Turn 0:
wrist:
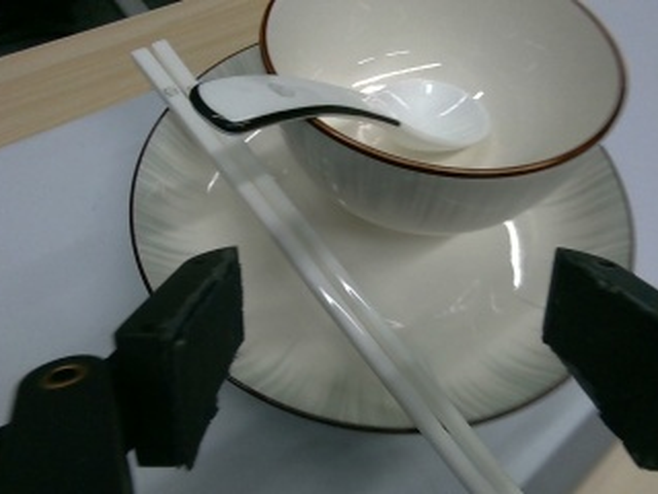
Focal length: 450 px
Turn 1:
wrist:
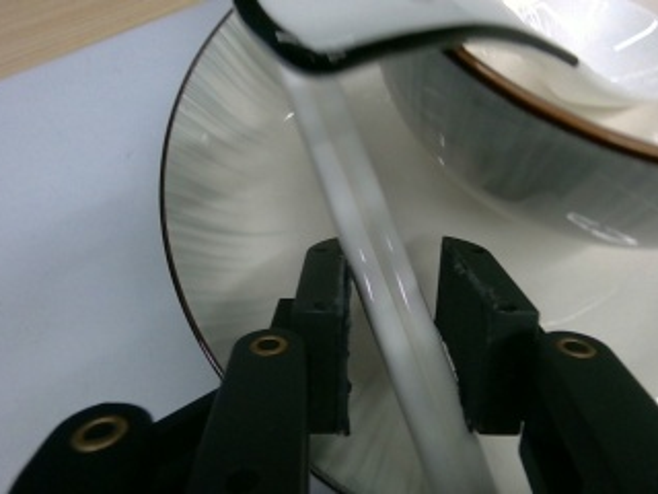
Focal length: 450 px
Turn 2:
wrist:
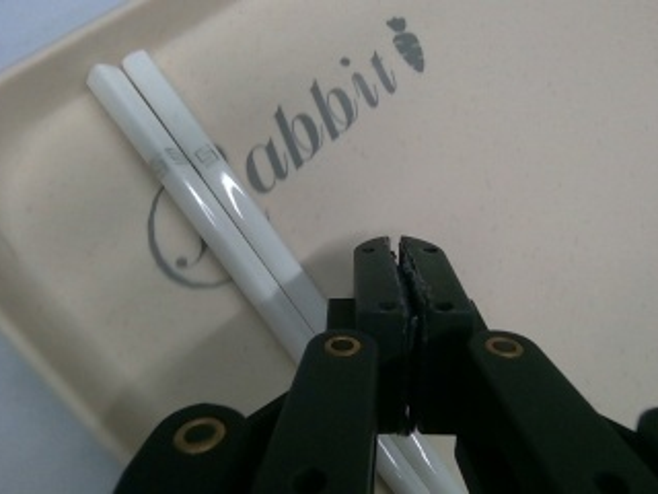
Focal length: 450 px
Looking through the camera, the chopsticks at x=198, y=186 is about 4.5in away.
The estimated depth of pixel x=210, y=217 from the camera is 4.4in.
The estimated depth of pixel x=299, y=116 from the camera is 4.9in.
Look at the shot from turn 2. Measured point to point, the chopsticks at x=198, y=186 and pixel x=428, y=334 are 2.8in apart.
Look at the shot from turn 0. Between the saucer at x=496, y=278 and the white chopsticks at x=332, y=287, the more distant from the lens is the saucer.
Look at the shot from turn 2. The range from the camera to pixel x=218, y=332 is 4.1in.
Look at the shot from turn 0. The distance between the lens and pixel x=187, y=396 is 2.8in.
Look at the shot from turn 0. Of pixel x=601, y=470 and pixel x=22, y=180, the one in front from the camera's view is pixel x=601, y=470.
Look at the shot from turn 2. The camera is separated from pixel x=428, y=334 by 2.9in.
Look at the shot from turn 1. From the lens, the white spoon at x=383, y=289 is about 3.5in away.
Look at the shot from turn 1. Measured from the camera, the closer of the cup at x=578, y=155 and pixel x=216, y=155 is the cup at x=578, y=155.
